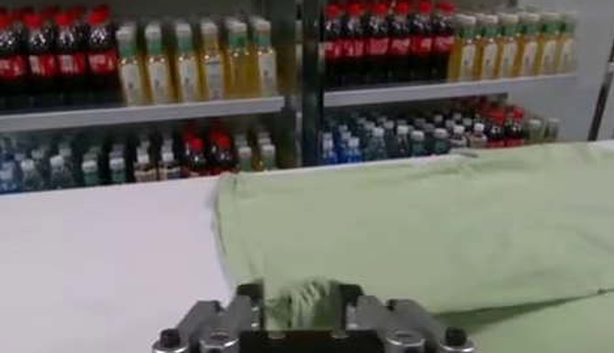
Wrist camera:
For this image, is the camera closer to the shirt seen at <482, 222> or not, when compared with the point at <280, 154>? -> Yes
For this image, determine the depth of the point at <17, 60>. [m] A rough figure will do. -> 1.01 metres
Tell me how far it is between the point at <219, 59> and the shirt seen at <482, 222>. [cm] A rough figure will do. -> 90 centimetres
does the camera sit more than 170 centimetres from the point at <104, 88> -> No
